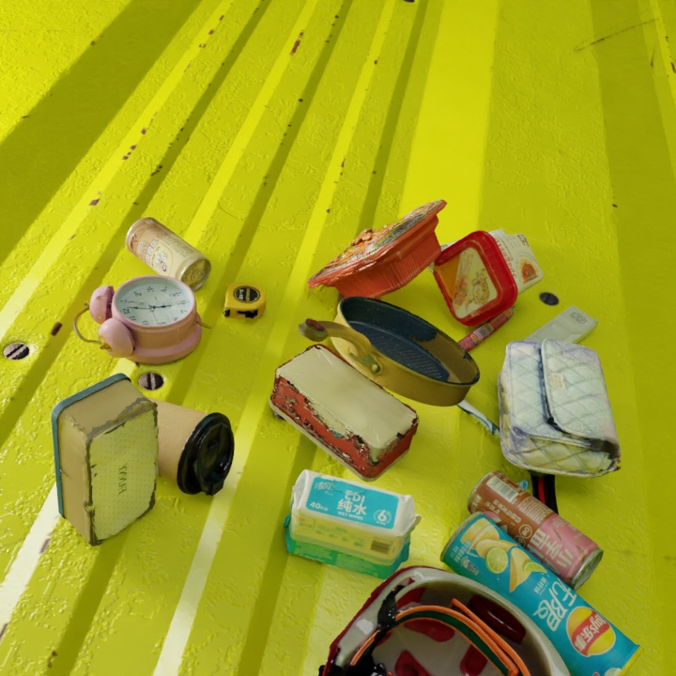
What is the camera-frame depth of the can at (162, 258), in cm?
117.7
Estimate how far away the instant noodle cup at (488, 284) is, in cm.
122.0
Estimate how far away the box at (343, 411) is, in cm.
100.2
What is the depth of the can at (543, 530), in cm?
93.7
